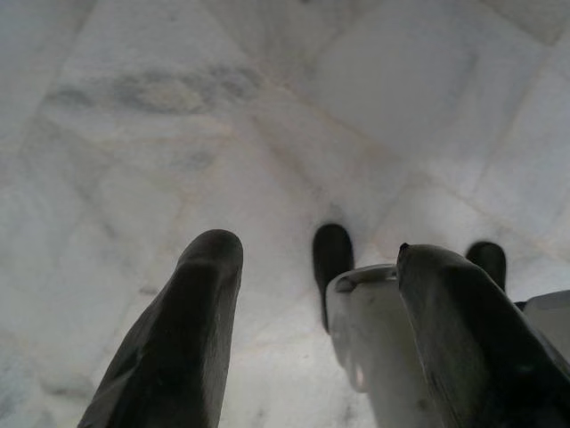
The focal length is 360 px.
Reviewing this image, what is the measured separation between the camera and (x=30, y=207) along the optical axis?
0.664 meters

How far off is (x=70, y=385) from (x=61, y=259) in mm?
237

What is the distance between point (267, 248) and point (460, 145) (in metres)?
0.381

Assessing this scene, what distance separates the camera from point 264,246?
644mm

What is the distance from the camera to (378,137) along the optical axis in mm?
627

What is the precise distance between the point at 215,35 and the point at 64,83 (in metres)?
0.286

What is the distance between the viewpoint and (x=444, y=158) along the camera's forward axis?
0.626 metres

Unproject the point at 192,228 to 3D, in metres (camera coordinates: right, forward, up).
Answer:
(-0.170, 0.649, -0.028)

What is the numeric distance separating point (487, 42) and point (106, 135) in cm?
68.7

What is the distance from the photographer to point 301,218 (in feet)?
2.096

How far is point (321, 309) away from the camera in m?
0.643

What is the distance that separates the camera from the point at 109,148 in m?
0.650

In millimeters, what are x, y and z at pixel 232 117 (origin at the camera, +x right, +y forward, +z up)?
(-98, 635, 168)

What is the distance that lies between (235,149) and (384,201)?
27.5 cm

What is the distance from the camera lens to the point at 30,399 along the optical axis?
67.8cm

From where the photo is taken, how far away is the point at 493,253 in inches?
24.46

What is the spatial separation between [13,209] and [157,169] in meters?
0.283

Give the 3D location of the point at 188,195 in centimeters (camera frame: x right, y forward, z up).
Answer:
(-17.7, 64.7, 3.1)
